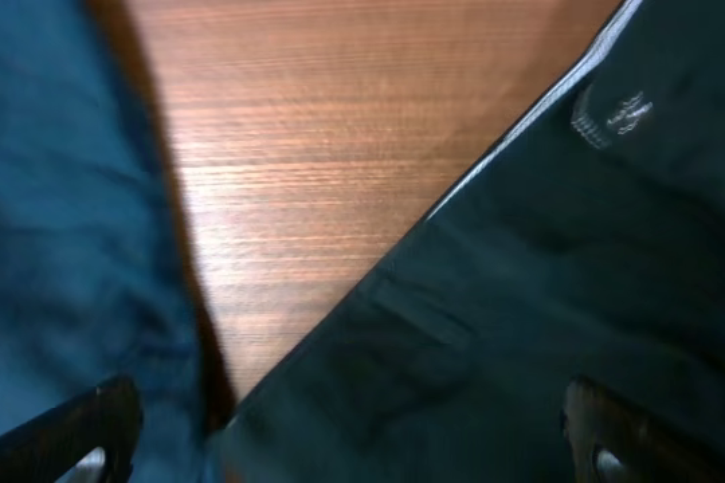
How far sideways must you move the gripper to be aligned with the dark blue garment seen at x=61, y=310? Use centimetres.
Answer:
10.8 cm to the left
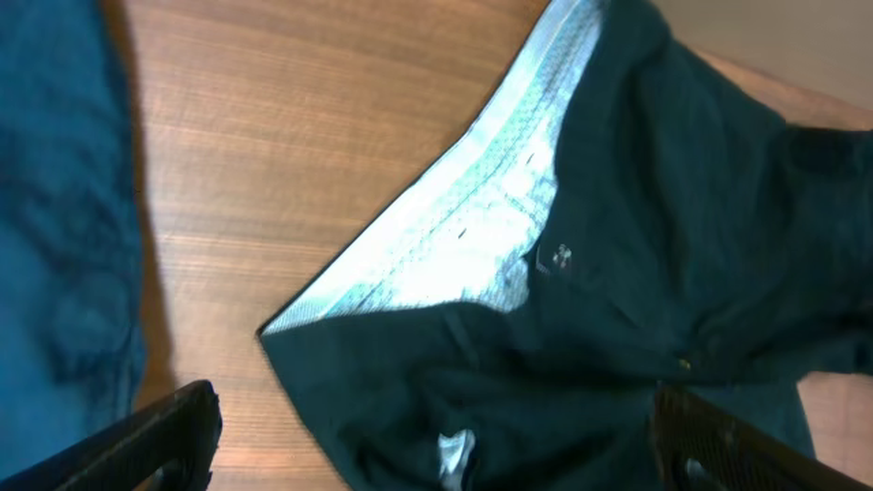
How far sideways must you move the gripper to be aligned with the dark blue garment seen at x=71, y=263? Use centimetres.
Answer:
17.7 cm to the left
